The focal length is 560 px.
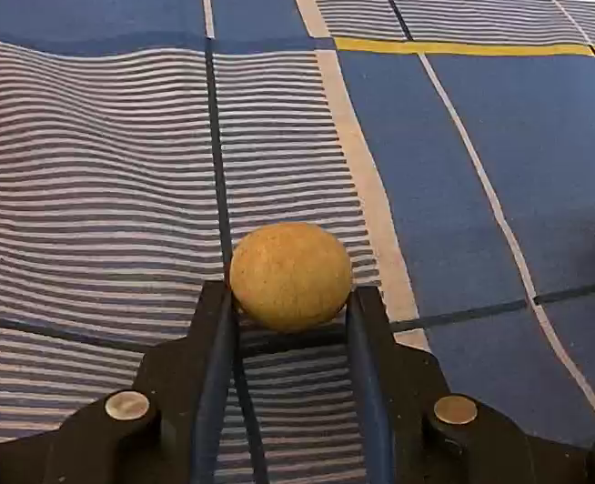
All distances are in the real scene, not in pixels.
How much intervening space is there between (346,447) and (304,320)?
0.096 feet

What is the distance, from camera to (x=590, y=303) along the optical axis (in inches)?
5.59

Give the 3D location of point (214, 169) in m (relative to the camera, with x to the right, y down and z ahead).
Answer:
(-0.023, -0.020, 0.153)

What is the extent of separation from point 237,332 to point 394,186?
2.55 inches

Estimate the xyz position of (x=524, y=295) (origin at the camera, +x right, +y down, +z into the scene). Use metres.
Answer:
(0.061, 0.016, 0.142)

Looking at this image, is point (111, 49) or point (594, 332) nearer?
point (594, 332)

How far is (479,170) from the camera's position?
6.55 inches

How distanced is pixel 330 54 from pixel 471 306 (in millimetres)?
103

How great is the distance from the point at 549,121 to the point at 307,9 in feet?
0.33

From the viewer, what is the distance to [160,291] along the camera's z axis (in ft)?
0.42

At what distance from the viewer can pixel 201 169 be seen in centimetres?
15.3

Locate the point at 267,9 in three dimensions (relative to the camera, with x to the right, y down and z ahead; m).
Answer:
(-0.012, -0.088, 0.199)

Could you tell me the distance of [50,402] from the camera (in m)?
0.11

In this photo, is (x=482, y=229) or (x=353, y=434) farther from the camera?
(x=482, y=229)

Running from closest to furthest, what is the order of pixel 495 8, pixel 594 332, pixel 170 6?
pixel 594 332, pixel 170 6, pixel 495 8

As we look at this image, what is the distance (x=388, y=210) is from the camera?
0.501 ft

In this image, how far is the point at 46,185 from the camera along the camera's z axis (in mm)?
140

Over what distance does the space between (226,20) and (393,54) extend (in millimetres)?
63

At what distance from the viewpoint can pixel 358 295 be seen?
0.12m

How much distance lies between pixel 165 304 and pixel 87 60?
9.6 cm

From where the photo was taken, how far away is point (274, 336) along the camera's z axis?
12.6cm

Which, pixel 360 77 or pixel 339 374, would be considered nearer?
pixel 339 374

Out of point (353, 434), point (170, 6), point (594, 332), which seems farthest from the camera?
point (170, 6)
